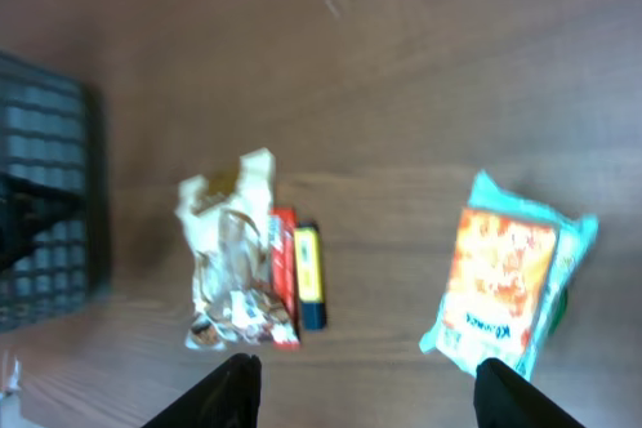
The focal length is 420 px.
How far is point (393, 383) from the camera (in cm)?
41.7
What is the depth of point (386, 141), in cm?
41.4
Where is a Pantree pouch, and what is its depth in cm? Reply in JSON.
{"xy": [521, 246], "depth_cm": 22.9}
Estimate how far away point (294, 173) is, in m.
0.470
